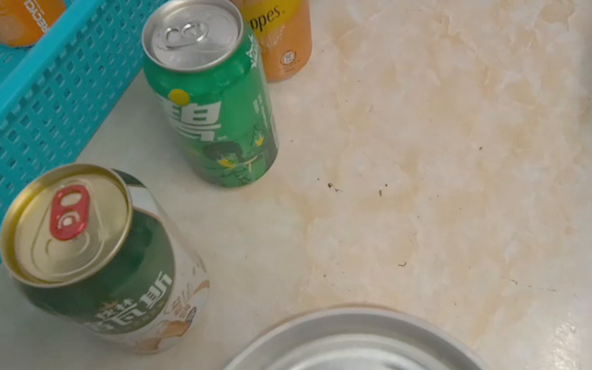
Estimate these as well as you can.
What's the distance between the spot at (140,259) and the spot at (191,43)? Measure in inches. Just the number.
4.2

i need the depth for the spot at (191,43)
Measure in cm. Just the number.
24.2

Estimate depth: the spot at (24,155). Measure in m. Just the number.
0.286

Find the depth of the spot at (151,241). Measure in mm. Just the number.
210

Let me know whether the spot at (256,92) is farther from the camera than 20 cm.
yes

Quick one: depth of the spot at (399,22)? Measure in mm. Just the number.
390

